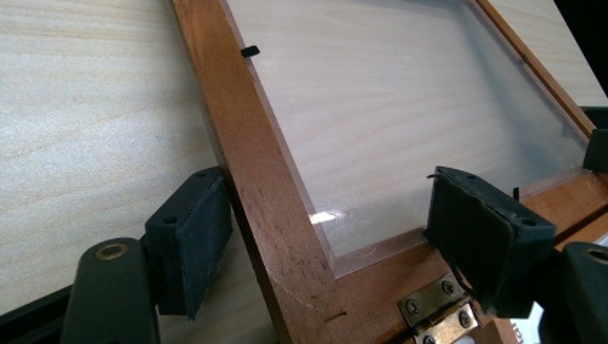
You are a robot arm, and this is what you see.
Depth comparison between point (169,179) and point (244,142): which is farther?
point (169,179)

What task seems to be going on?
Gripping or handling a wooden frame

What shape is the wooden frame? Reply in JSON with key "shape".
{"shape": "rectangular"}

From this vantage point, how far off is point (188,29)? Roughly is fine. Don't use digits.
eighty-nine millimetres

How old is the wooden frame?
Can't tell from the photo

